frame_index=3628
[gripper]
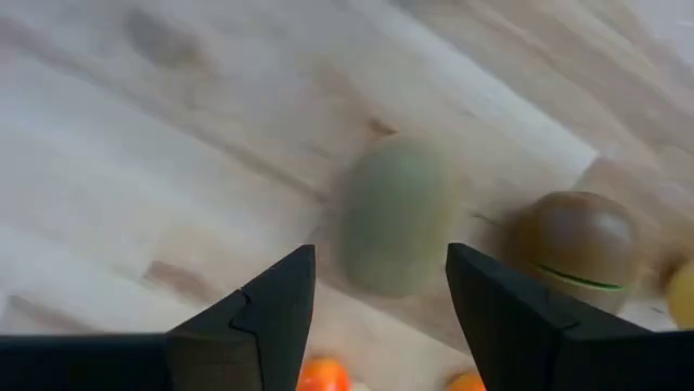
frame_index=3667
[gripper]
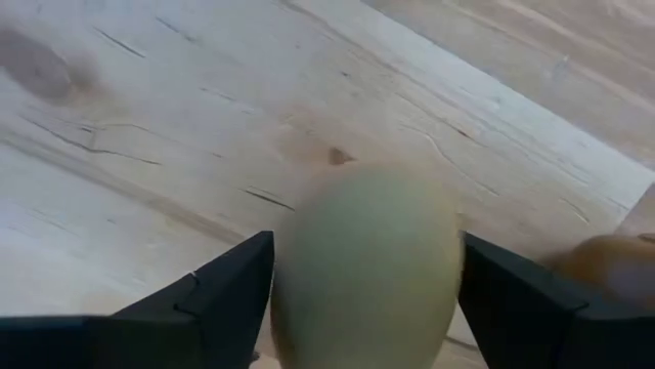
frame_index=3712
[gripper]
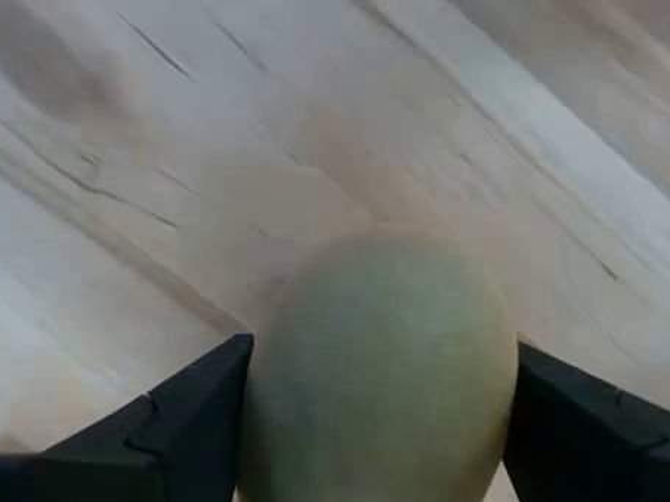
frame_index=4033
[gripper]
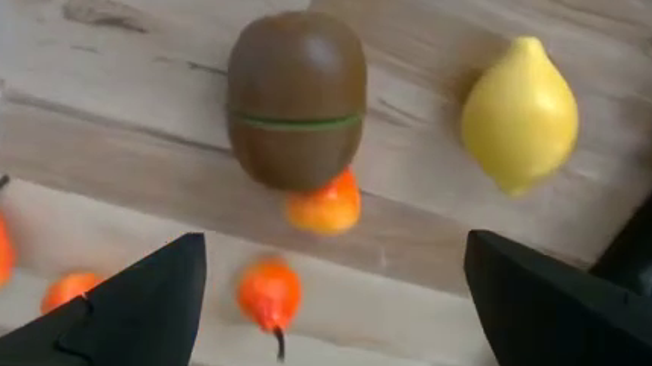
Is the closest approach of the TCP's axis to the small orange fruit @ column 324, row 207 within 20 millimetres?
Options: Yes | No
No

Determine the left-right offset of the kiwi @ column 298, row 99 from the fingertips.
Left 11 millimetres

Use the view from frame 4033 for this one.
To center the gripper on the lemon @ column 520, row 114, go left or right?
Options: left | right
right

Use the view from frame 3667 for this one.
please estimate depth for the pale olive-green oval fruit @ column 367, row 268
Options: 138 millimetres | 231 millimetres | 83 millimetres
83 millimetres

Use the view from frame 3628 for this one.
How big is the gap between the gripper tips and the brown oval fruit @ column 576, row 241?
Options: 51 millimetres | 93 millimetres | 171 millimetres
93 millimetres

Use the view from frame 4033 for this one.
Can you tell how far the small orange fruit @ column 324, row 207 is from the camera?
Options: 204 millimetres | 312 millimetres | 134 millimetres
204 millimetres

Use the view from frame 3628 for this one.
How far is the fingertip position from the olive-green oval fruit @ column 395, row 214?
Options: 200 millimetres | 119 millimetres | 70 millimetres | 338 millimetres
70 millimetres

